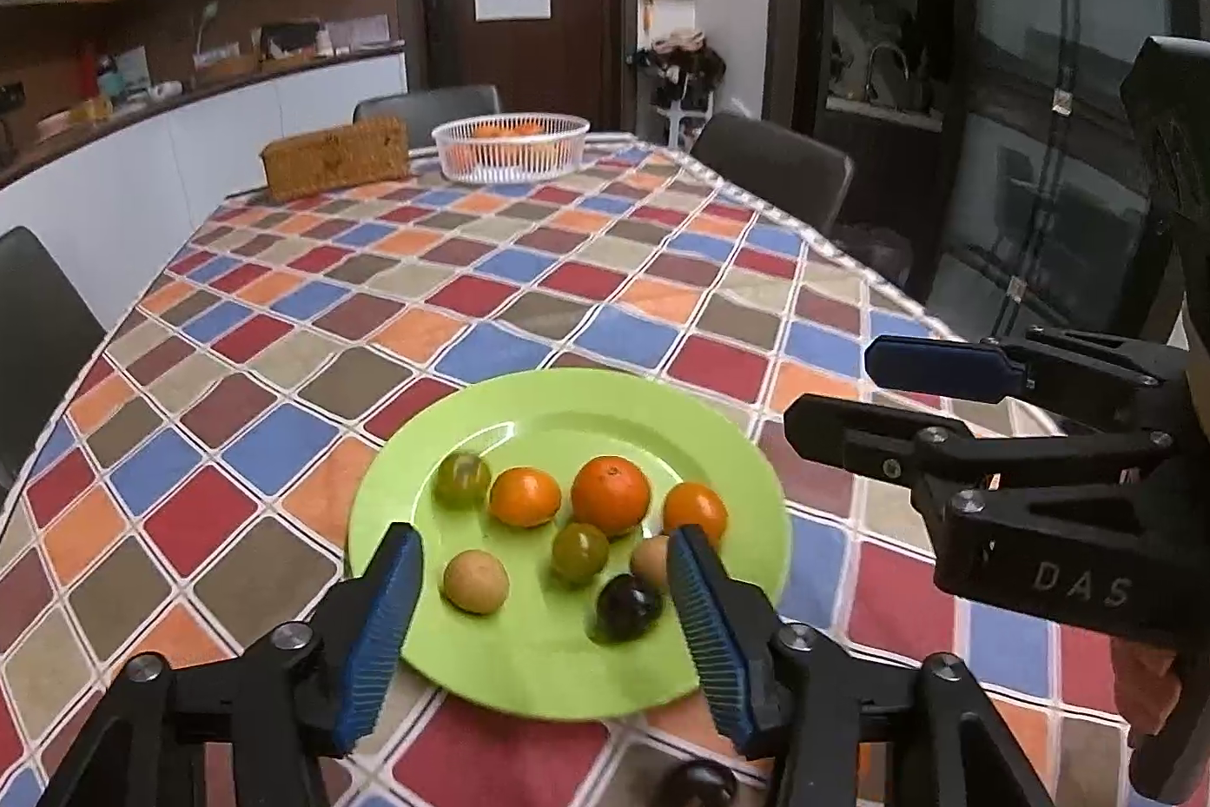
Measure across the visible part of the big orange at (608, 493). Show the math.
Physical span: about 3.8 cm
Edge pixels: (574, 477), (647, 512)
Apparent span = sqrt((647 - 574)^2 + (512 - 477)^2) = 81 px
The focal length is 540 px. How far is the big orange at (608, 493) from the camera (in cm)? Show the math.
Depth = focal length * physical span / apparent span = 540 * 3.8 / 81 = 25.3 cm
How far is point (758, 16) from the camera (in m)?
1.453
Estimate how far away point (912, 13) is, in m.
1.785
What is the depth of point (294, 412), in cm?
34.6
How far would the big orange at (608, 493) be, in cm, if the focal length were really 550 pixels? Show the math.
Depth = focal length * physical span / apparent span = 550 * 3.8 / 81 = 25.8 cm
